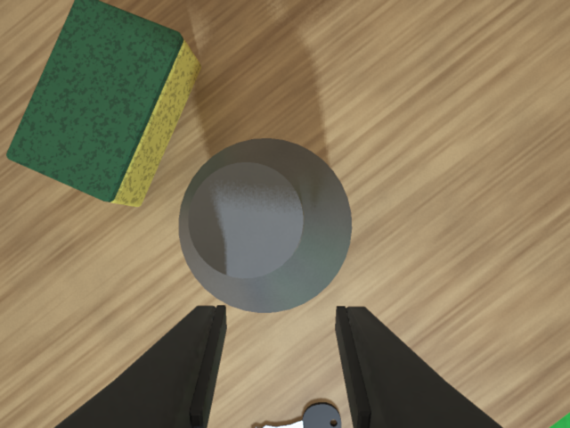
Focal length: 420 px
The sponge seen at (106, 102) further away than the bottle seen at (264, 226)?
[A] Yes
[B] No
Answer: [A]
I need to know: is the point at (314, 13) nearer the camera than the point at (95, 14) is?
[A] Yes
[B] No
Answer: [B]
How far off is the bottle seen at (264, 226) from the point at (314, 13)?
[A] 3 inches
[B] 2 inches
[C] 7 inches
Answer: [C]
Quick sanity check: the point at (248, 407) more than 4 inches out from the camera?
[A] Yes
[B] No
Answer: [A]
